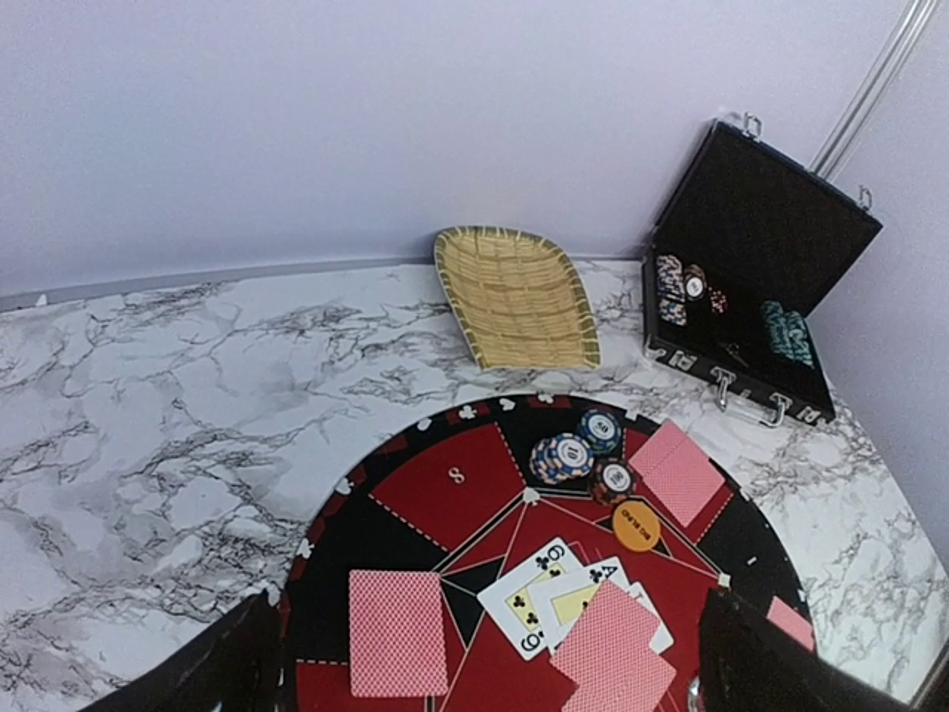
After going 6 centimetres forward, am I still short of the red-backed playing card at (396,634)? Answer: yes
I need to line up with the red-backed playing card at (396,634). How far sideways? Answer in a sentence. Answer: The lateral move that lines the hand up with the red-backed playing card at (396,634) is 0.060 metres left.
